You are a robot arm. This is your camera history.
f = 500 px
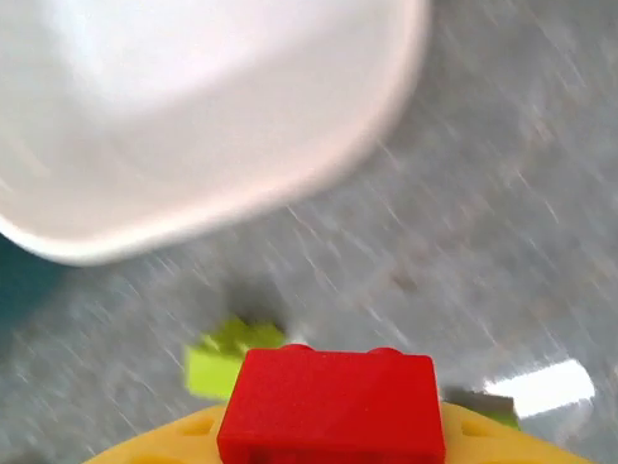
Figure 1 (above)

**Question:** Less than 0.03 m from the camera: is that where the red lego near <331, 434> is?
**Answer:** no

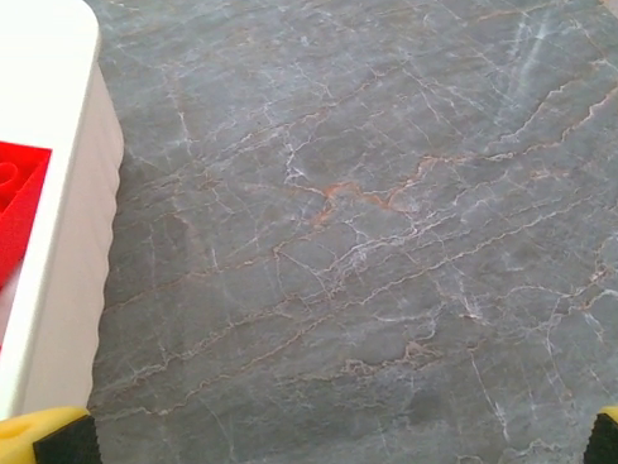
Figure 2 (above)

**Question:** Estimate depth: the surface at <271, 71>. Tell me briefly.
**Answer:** I'd estimate 0.280 m.

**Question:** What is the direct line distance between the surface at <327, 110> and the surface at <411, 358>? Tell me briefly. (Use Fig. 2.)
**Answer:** I get 0.140 m.

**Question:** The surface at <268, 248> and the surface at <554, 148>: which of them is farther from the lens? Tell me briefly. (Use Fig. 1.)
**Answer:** Probably the surface at <268, 248>.

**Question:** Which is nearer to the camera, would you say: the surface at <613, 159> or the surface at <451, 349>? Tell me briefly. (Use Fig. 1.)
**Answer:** That's the surface at <613, 159>.

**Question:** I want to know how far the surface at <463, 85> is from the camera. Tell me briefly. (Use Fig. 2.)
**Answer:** 0.267 m or so.

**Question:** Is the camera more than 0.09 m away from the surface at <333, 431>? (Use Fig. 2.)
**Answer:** yes

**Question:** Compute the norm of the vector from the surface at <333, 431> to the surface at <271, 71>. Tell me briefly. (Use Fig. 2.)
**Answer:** I get 0.198 m.

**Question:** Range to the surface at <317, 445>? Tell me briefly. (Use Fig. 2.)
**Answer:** Looks like 0.161 m.

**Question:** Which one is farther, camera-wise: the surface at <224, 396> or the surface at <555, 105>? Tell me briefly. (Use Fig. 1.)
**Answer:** Probably the surface at <224, 396>.

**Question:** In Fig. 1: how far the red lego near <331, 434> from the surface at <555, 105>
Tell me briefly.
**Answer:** Roughly 0.151 m in a straight line.

